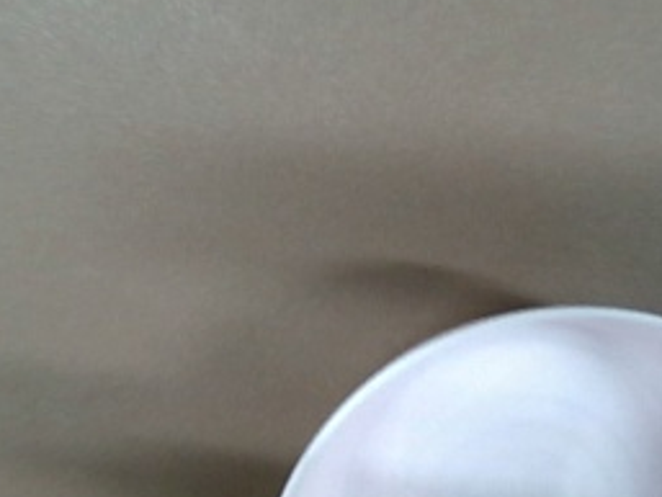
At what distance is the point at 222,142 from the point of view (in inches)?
8.75

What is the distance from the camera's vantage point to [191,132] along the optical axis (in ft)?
0.728

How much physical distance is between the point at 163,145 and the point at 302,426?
0.072 metres

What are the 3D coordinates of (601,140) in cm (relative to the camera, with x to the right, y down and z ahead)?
(6.0, -2.4, 22.4)

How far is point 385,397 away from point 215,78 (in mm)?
82

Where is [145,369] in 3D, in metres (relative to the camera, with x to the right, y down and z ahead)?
(-0.043, 0.028, 0.229)

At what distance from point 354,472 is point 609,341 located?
0.215ft

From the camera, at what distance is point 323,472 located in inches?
9.08

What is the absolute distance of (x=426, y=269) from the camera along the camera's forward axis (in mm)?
228

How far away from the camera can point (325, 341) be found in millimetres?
229

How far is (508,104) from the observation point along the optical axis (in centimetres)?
22.3

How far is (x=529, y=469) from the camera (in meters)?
0.234

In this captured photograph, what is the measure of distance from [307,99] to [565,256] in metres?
0.068

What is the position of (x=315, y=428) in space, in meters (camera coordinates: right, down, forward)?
(-0.004, 0.042, 0.232)

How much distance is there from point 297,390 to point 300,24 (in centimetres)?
8.3

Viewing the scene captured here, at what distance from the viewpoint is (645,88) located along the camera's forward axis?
0.223 metres

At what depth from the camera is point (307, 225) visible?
0.225 metres

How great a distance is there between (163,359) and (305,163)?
0.182 ft
